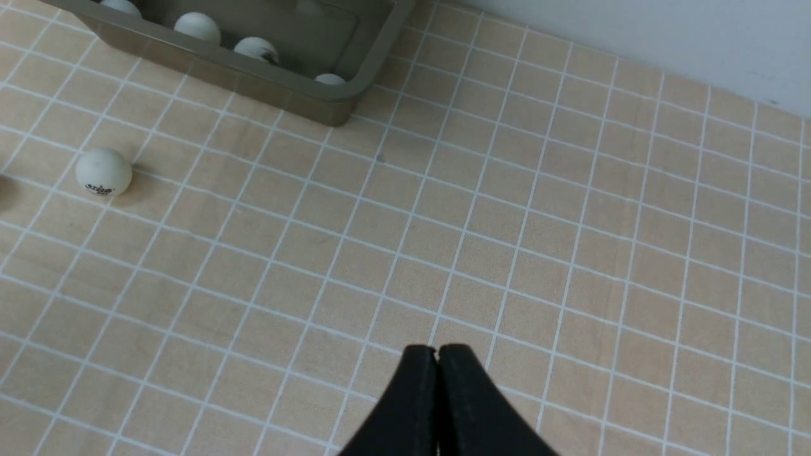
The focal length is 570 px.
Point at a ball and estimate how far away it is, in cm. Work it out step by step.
Pixel: (102, 166)
Edges: (103, 148), (103, 195)
Span in pixels = 195 - 148 = 47 px
Physical span ≈ 3.7 cm
Distance = focal length · physical span / span in pixels = 570 · 3.7 / 47 = 44.9 cm
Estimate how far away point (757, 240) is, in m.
0.516
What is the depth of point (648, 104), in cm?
56.6
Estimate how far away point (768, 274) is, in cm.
50.4
